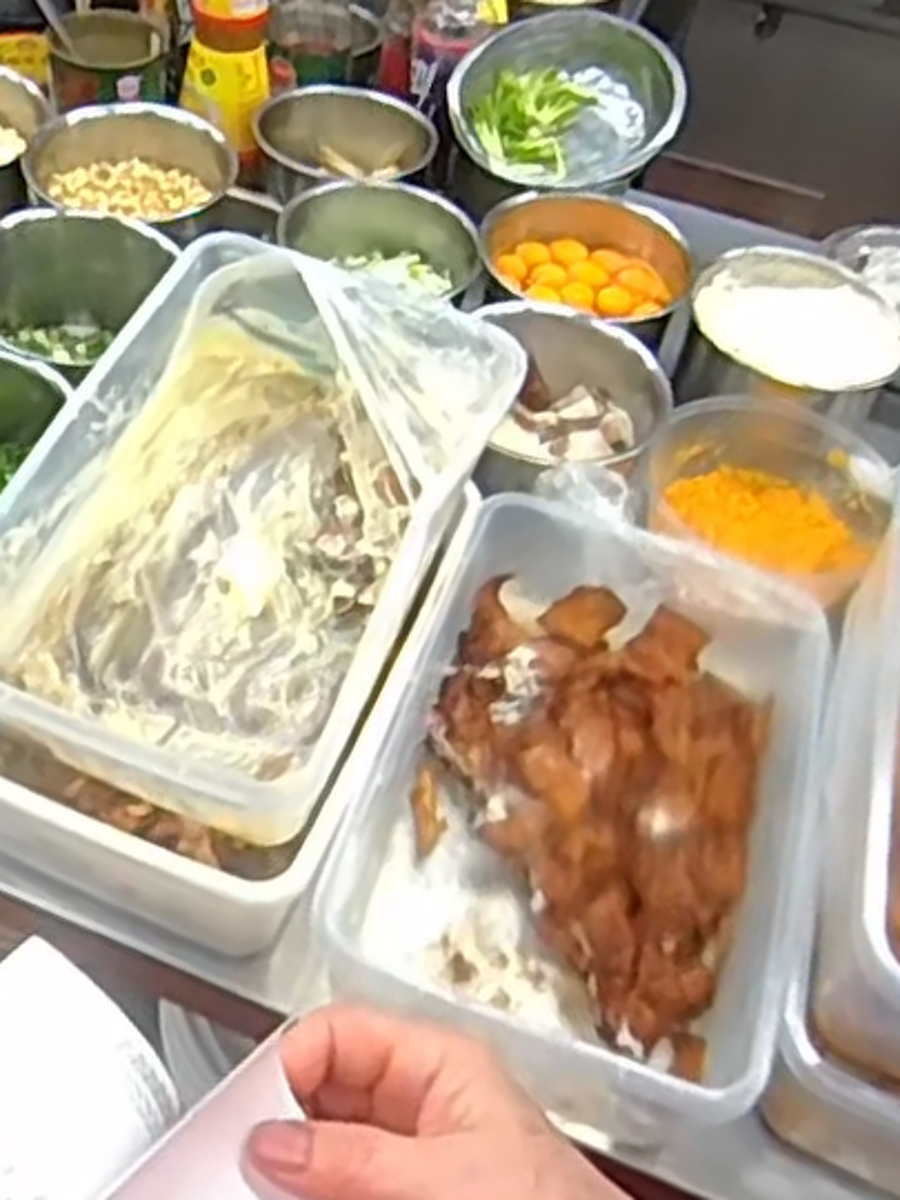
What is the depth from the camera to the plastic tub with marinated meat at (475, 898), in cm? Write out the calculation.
Edges: (757, 575), (546, 1109)
Actual size across the line of sight ≈ 30.6 cm
Size in pixels = √((757 - 546)² + (1109 - 575)²) = 574 px
Focal length ≈ 1310 px
Distance = focal length × actual size / size in pixels = 1310 × 30.6 / 574 = 69.8 cm
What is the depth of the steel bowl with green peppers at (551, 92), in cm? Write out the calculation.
Edges: (444, 103), (686, 103)
Actual size across the line of sight ≈ 19.5 cm
Size in pixels = 686 - 444 = 242 px
Distance = focal length × actual size / size in pixels = 1310 × 19.5 / 242 = 105.6 cm
